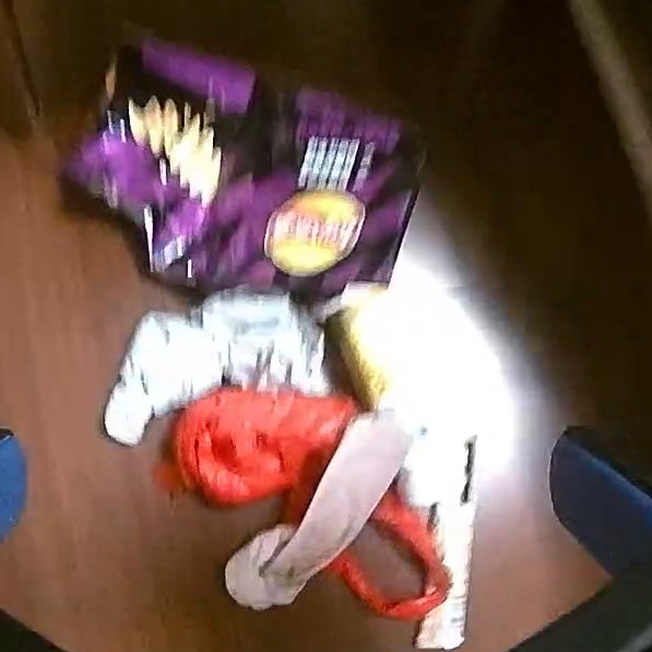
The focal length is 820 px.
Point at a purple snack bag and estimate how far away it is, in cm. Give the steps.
Position in the image: (240, 180)
Edge pixels: (89, 136), (401, 236)
Size in the image = sqrt((401 - 89)^2 + (236 - 136)^2) = 328 px
True size: about 19.4 cm
Depth = focal length * true size / size in the image = 820 * 19.4 / 328 = 48.5 cm
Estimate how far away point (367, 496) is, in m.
0.41
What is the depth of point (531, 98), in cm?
56.2
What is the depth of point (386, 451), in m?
0.42
